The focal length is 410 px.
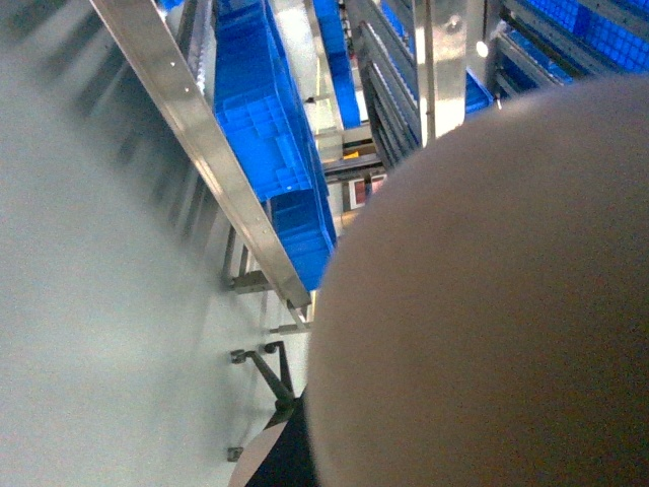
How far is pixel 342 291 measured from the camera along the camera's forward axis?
3.05 inches

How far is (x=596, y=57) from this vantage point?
1150mm

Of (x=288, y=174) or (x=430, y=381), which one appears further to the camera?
(x=288, y=174)

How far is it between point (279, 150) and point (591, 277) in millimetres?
1023

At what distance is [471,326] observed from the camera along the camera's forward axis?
0.060m

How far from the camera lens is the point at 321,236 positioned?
1.287m

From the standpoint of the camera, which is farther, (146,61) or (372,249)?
(146,61)

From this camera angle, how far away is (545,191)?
0.063 m

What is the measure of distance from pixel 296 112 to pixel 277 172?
42.0cm

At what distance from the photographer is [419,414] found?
2.42 inches

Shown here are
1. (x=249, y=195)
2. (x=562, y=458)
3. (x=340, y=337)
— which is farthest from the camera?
(x=249, y=195)

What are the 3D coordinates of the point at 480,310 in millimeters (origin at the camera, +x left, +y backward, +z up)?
(-21, -60, -9)

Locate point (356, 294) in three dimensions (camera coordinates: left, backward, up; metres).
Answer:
(-0.004, -0.074, -0.008)

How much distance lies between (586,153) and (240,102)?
0.995m

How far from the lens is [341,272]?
8.0cm

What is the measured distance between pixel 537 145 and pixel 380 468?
0.194 ft

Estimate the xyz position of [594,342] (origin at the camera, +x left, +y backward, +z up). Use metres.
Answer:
(-0.035, -0.055, -0.012)

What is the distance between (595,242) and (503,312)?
17 mm

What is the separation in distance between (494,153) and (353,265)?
0.032m

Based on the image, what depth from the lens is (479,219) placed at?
65 mm

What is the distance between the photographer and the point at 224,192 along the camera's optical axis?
1.053 meters

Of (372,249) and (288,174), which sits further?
(288,174)

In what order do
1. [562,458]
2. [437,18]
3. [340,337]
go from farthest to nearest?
1. [437,18]
2. [340,337]
3. [562,458]
